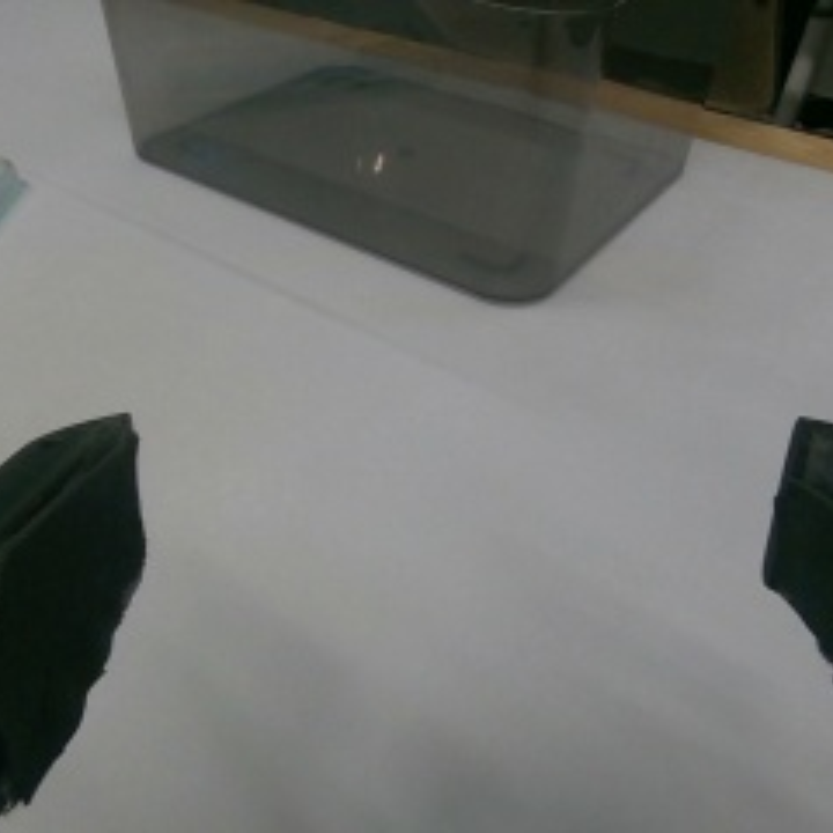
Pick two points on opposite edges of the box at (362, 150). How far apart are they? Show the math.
Actual size ≈ 24.7 cm
Opposite edges: (140, 150), (685, 150)
Apparent size = 685 - 140 = 545 px
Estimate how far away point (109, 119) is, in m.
0.399
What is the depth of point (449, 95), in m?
0.236
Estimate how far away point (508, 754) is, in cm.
15.6
